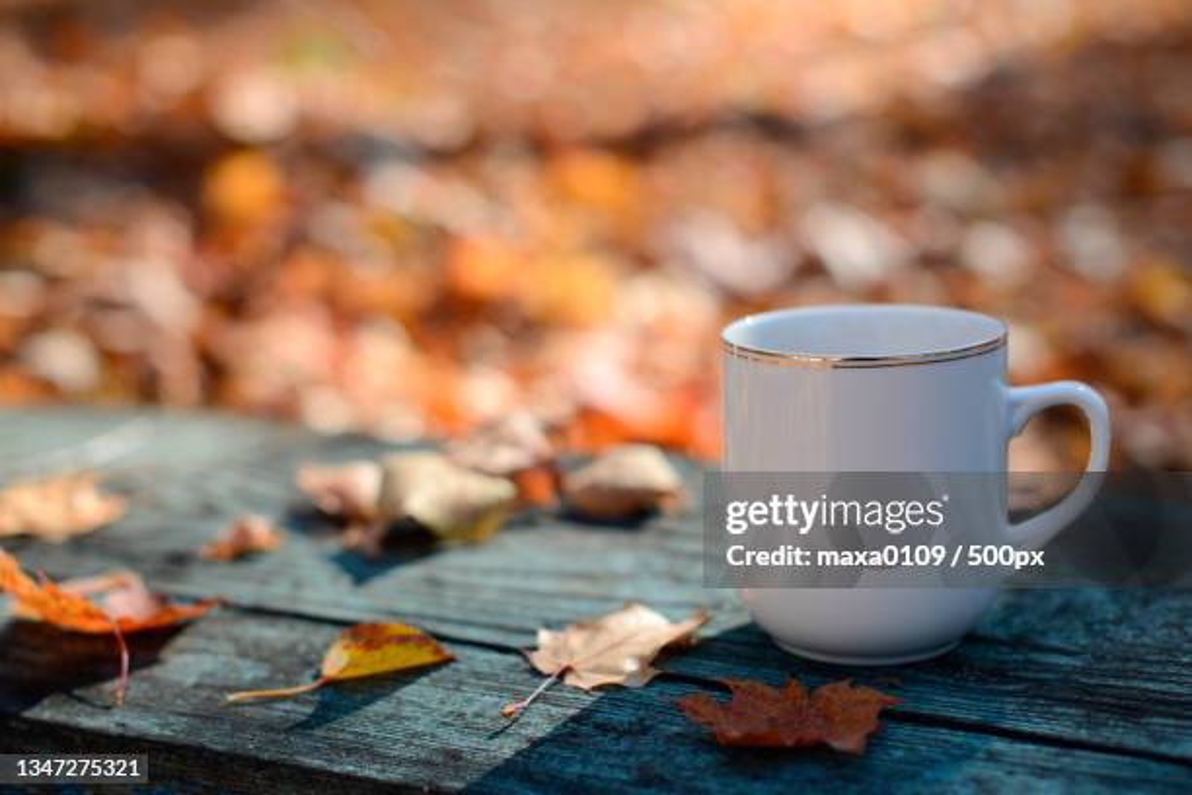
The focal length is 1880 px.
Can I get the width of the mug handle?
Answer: The mug handle: about 0.030 m.
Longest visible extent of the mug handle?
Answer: It comes to about 0.048 m.
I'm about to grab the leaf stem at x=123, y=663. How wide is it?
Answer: Close to 0.002 m.
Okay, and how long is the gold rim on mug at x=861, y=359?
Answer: 0.077 m end to end.
